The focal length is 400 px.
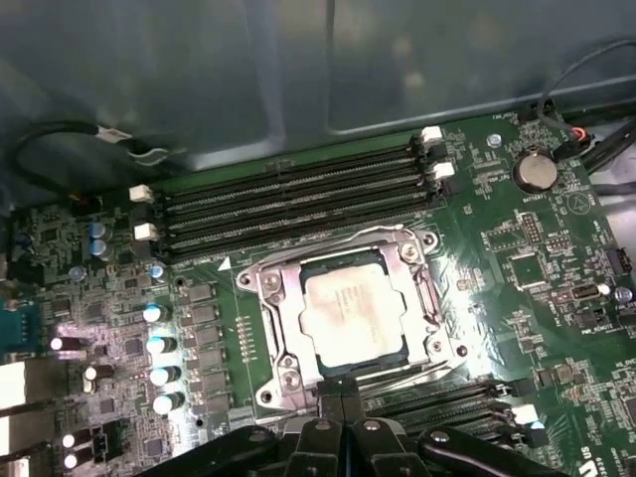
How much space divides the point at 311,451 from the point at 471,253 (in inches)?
5.50

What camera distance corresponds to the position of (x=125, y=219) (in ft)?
0.666

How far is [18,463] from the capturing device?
0.160m

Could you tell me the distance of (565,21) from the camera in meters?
0.162

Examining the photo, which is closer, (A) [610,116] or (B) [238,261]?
(B) [238,261]

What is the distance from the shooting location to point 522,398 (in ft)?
0.586

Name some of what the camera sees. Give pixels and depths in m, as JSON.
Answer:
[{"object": "thin metal lever", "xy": [437, 370], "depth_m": 0.182}, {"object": "cpu cover", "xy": [402, 274], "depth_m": 0.190}]

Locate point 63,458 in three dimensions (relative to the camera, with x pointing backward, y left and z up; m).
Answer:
(-0.173, 0.113, -0.096)

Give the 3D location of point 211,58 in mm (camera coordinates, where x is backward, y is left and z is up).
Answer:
(-141, 38, 66)

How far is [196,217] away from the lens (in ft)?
0.655

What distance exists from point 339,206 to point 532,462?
5.38 inches

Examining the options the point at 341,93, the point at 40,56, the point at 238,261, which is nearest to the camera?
the point at 40,56

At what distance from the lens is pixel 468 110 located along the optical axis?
21.3 centimetres

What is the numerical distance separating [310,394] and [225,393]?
39 millimetres

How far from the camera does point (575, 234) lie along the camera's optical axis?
0.665ft

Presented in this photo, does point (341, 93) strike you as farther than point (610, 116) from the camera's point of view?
No

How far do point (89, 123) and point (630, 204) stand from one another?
0.924ft

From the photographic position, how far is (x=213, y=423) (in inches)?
7.02
